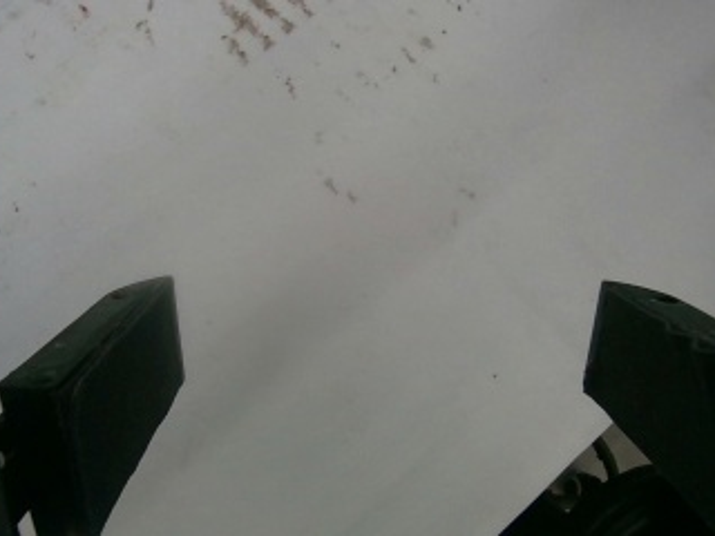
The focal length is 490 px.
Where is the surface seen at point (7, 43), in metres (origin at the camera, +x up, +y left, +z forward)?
(0.088, 0.137, 0.182)

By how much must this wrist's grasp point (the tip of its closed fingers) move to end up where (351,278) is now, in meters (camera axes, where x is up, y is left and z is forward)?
(0.003, 0.006, 0.090)

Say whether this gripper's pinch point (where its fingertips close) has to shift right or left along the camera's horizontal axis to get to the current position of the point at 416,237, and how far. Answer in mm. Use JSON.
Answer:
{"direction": "right", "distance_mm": 21}

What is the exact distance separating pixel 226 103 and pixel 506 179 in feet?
0.408

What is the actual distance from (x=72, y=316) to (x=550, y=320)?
0.658 feet

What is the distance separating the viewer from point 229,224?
0.196 meters

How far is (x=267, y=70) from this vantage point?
20.0cm

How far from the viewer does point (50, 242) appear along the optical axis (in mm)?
183

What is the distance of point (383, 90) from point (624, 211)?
123 millimetres

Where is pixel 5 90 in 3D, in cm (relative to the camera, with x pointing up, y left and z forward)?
(7.0, 13.8, 18.2)

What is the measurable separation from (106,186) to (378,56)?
12.5 cm

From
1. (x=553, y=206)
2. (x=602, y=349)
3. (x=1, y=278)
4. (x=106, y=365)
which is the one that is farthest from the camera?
(x=553, y=206)

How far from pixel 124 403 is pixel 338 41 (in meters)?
0.179

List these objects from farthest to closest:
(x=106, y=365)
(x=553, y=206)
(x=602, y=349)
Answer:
(x=553, y=206)
(x=602, y=349)
(x=106, y=365)

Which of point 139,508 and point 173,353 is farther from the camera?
point 139,508

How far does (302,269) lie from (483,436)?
107 mm

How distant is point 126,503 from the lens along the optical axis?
7.31 inches

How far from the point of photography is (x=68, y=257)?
184 millimetres

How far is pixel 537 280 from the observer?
21.9 centimetres

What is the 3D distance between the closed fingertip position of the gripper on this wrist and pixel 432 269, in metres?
0.101

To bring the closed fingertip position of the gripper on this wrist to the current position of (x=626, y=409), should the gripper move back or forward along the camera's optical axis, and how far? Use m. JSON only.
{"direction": "back", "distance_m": 0.027}

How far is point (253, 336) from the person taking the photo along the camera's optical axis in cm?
19.6

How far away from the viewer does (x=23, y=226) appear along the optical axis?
0.182 meters

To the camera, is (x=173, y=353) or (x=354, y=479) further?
(x=354, y=479)

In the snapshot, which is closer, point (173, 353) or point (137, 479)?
point (173, 353)

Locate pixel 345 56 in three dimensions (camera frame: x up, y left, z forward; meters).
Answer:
(0.090, 0.005, 0.206)

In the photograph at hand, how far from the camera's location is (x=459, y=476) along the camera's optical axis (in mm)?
210
